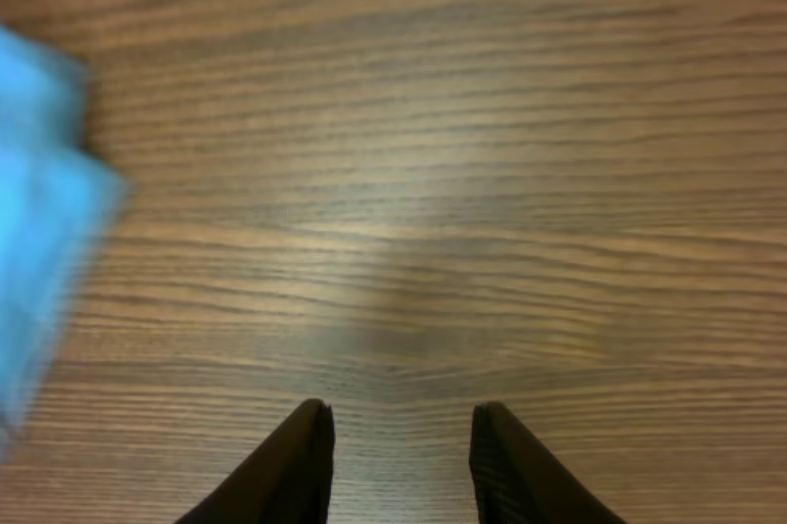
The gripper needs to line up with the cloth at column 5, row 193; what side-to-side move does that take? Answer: Probably 19.5 centimetres left.
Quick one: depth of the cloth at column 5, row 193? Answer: I'd say 24.9 centimetres.
